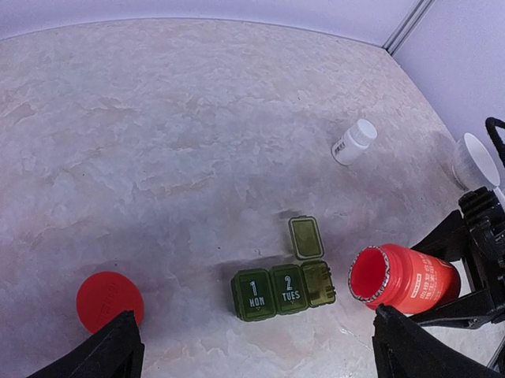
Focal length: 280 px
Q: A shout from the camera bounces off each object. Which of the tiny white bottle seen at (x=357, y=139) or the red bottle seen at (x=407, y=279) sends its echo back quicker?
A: the red bottle
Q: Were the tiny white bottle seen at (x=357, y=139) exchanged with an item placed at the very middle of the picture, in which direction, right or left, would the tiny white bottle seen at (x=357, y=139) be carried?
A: left
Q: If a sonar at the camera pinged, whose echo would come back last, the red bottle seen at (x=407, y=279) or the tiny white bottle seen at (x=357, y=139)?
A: the tiny white bottle
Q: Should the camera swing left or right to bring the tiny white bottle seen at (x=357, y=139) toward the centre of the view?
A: right
